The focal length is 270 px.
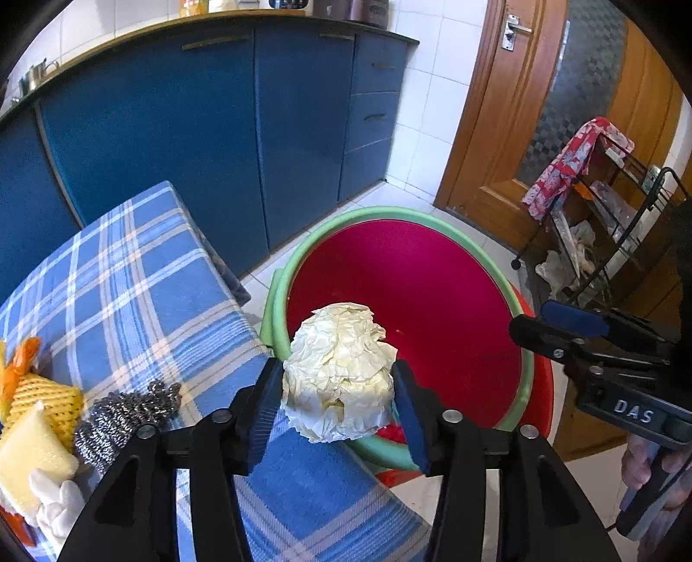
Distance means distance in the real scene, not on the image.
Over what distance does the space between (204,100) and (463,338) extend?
0.636 m

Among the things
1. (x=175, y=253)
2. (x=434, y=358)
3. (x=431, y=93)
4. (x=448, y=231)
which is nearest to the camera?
(x=175, y=253)

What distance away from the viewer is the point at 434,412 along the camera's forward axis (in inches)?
3.07

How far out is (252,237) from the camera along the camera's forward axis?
78.1 cm

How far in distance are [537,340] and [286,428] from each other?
0.148 m

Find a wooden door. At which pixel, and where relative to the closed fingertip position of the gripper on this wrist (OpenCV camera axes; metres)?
(519, 130), offset (0.710, -0.689, 0.594)

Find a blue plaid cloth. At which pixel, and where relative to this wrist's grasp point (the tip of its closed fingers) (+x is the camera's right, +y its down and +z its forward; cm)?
(143,277), offset (-16.8, -5.0, 5.2)

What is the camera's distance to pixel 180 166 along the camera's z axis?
0.445m

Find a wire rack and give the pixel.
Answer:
[606,225]

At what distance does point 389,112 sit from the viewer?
94.3 cm

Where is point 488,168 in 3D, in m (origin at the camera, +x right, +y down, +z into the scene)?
(0.638, -0.548, 0.930)

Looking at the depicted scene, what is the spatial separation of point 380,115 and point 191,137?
0.804 m

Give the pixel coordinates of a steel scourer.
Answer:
[121,415]

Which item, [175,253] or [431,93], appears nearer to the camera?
[175,253]

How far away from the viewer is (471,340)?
30.2 cm

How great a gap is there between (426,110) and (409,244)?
1.024 metres

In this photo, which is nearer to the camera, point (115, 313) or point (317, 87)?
point (115, 313)

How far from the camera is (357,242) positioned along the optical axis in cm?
28.1

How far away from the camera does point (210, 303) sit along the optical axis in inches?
6.87

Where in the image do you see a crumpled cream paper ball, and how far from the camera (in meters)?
[340, 372], 0.100 meters

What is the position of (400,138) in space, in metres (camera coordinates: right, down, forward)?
(0.288, -0.749, 1.092)

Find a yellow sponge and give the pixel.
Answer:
(26, 450)

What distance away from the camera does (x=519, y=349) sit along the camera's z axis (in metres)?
0.215
